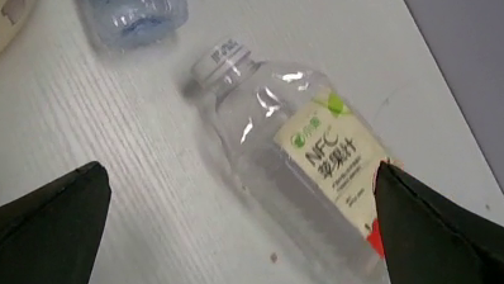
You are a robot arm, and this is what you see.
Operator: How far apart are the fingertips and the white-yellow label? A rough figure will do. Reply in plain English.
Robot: From the fingertips, the distance to the white-yellow label comes to 6 in.
